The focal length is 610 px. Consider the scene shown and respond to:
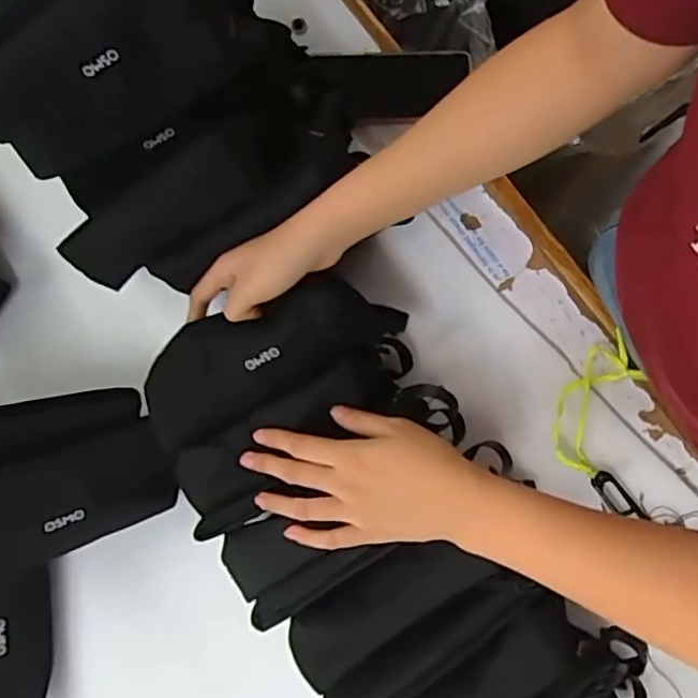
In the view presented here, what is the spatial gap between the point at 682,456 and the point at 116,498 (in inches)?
18.65

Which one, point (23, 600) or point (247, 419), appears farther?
point (23, 600)

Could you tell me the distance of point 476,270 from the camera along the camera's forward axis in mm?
557

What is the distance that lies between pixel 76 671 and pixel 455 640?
1.208ft

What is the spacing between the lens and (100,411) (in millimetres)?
523

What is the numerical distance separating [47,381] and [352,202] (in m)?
0.341

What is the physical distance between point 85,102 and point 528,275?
0.384 metres

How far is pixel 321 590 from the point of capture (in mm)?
462

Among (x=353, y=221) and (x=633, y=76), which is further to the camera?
(x=353, y=221)

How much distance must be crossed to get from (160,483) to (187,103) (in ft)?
1.000

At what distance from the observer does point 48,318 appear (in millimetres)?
596

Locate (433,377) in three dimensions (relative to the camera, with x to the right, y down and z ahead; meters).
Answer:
(0.076, 0.025, 0.539)

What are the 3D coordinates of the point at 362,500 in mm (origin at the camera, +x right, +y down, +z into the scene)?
(11, 101, 423)

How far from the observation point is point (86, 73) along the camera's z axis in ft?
1.335

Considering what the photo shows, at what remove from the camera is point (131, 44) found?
15.69 inches

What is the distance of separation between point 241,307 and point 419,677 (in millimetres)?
289

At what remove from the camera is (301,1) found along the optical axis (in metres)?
0.615

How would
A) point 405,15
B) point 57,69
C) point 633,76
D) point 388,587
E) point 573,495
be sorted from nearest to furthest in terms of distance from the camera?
point 633,76 → point 57,69 → point 388,587 → point 573,495 → point 405,15

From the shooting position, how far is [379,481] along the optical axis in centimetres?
41.5

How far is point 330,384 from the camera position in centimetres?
48.1

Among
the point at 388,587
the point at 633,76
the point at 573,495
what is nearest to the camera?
the point at 633,76

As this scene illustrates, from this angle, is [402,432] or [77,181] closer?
[402,432]

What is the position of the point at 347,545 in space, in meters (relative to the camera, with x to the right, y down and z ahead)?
(0.001, 0.134, 0.438)
